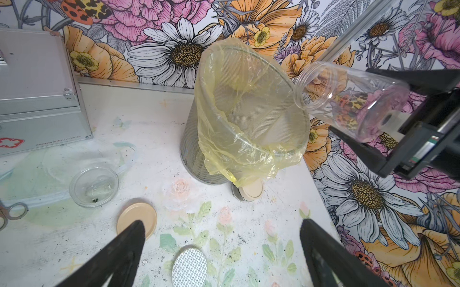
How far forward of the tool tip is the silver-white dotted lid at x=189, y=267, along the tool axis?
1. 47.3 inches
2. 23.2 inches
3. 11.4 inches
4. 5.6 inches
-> 4
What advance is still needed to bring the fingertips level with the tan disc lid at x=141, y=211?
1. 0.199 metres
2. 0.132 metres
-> 1
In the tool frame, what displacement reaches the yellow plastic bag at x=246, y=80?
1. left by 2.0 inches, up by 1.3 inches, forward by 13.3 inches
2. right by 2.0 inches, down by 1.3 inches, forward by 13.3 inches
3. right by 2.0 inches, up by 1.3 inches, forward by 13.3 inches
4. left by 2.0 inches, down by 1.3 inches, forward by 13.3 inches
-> 3
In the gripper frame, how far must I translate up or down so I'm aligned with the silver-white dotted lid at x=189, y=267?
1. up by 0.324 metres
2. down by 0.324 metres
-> 2
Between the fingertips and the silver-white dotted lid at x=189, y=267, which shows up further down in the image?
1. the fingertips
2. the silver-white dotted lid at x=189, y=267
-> 2
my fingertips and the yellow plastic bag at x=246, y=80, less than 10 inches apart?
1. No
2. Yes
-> 1
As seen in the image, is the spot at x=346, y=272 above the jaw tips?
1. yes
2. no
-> 2
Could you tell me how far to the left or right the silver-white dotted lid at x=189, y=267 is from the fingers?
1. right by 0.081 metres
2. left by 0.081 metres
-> 2
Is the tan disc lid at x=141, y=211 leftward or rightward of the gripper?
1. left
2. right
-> 1
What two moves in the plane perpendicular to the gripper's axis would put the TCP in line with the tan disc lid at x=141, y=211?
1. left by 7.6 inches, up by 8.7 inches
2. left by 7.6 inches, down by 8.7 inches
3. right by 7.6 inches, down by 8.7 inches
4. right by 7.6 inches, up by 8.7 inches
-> 2
